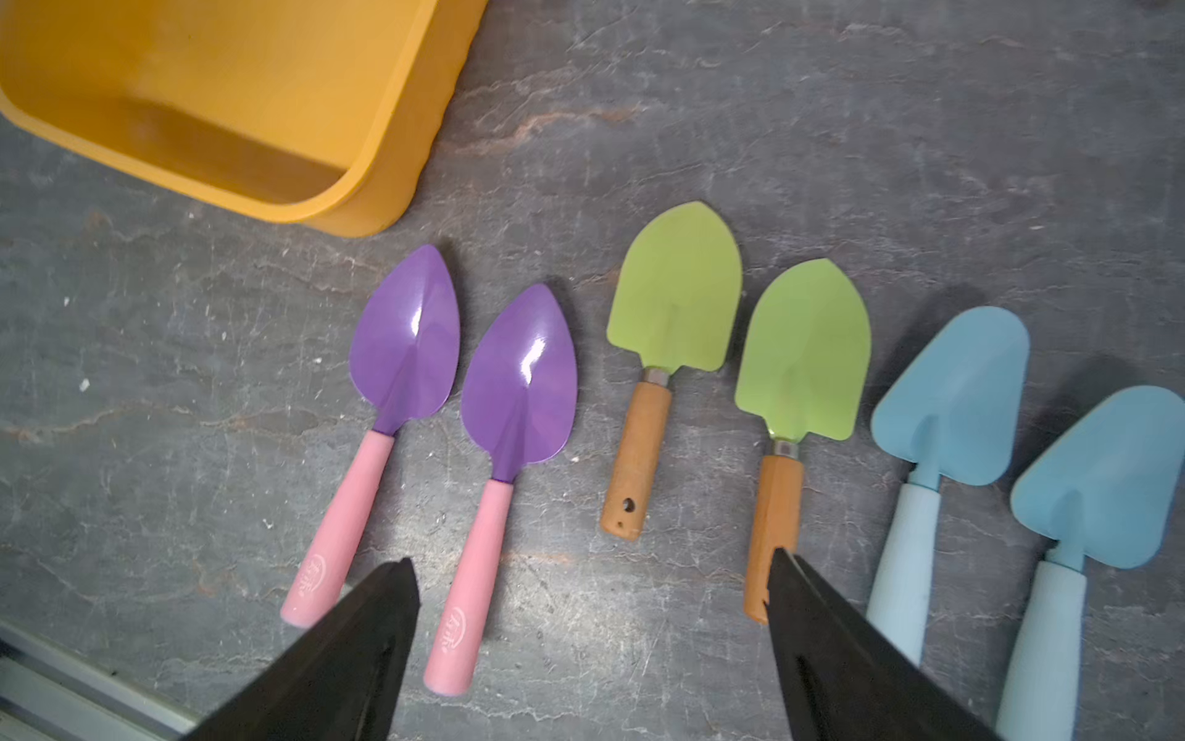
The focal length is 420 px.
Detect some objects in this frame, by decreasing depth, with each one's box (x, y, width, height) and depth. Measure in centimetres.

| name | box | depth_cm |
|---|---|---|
| yellow plastic bin | [0, 0, 486, 237] | 28.7 |
| purple trowel | [281, 245, 179, 382] | 26.6 |
| purple trowel | [424, 284, 153, 412] | 25.9 |
| green trowel | [601, 202, 141, 338] | 25.9 |
| green trowel | [735, 259, 136, 365] | 24.8 |
| blue trowel | [867, 306, 162, 359] | 23.2 |

